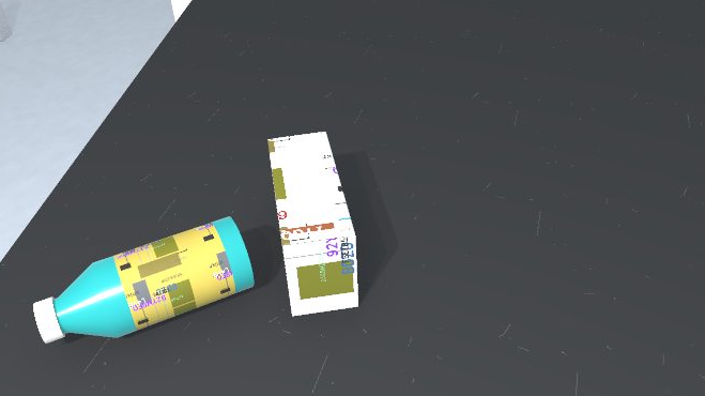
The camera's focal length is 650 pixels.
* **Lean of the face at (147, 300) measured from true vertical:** 22 degrees
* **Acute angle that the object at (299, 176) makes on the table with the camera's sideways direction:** 79 degrees
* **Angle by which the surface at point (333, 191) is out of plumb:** 90 degrees
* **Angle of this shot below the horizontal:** 39 degrees
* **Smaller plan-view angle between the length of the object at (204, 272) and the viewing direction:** 64 degrees
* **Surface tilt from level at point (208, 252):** 31 degrees
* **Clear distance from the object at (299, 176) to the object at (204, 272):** 2.5 centimetres
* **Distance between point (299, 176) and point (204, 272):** 10.3 centimetres
